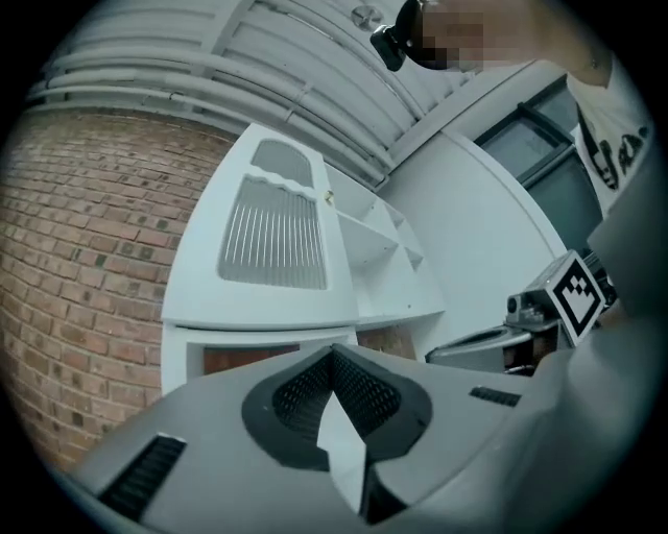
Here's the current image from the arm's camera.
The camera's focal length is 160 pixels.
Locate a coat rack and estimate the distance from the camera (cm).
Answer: There isn't a coat rack in this view.
